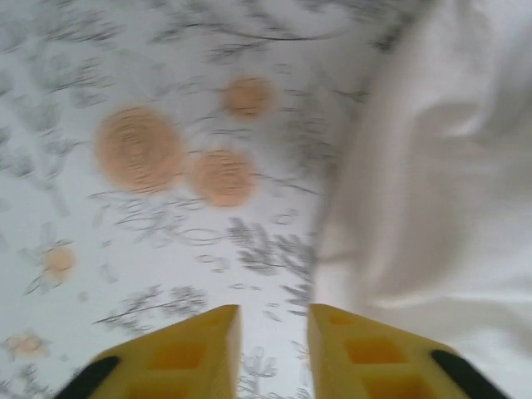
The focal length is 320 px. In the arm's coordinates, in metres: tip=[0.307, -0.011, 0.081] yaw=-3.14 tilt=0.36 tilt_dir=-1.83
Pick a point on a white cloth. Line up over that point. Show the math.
White cloth: pixel (426, 247)
Going straight down, the gripper lands at: (260, 254)
Offset right in the picture: about 0.085 m
Offset up in the picture: about 0.001 m
Picture right, in the arm's axes = (cos(yaw), sin(yaw)) = (cos(-3.14), sin(-3.14)) = (-1.000, -0.002)
Picture up, in the arm's axes = (-sin(yaw), cos(yaw)) = (0.002, -1.000)
Move = offset right * picture right + offset up * picture up = 0.085 * (-1.000, -0.002) + 0.001 * (0.002, -1.000) = (-0.085, -0.001) m
New position = tip + move = (0.307, -0.011) + (-0.085, -0.001) = (0.222, -0.012) m
Distance to move = sqrt((-0.085)^2 + (-0.001)^2) = 0.085 m
Lined up already (within 0.02 m)? 0.085 >= 0.02, so no
